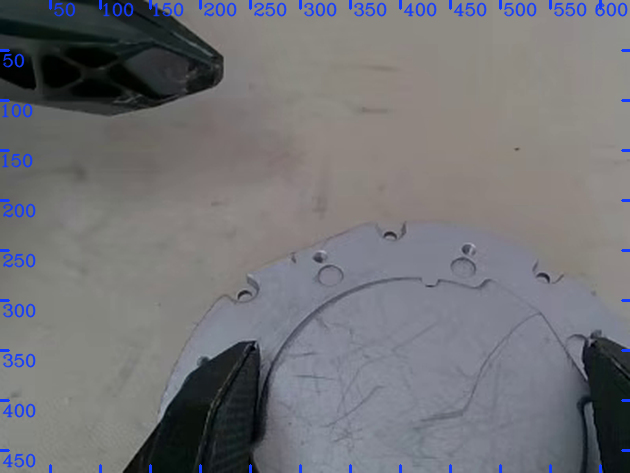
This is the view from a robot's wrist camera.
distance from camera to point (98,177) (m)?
0.187 meters
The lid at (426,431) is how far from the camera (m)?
0.096 meters
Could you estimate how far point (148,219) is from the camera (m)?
0.177 meters
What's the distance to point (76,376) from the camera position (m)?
0.149 meters
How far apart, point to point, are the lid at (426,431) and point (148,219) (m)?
0.110 meters
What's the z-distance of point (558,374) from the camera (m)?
0.101 meters
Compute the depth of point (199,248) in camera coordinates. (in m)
0.171 meters
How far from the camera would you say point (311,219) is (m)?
0.176 meters
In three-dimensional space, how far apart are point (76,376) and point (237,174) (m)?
0.072 meters
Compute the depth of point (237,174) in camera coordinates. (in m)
0.187 meters
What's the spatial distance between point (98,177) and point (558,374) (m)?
0.141 meters
